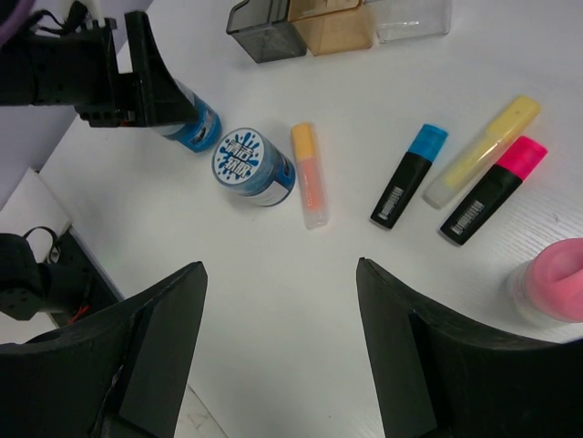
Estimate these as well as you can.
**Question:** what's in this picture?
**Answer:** a white table seen from a robot's wrist, with some highlighters or markers, small see-through bins, blue-labelled containers and a pink-topped object on it, plus another black gripper at the left.

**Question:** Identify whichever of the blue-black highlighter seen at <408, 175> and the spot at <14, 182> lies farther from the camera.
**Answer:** the spot at <14, 182>

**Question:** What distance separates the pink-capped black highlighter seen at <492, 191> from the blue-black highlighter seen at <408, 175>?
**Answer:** about 7.1 centimetres

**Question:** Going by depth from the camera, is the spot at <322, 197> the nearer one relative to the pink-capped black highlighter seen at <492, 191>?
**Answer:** no

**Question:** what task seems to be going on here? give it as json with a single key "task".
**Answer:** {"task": "picking up or sorting small items on a table"}

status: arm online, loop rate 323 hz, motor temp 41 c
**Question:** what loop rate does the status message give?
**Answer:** the loop rate is 323 hz.

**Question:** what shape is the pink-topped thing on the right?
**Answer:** roughly cylindrical

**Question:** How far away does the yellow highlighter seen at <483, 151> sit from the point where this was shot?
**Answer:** about 31.2 centimetres

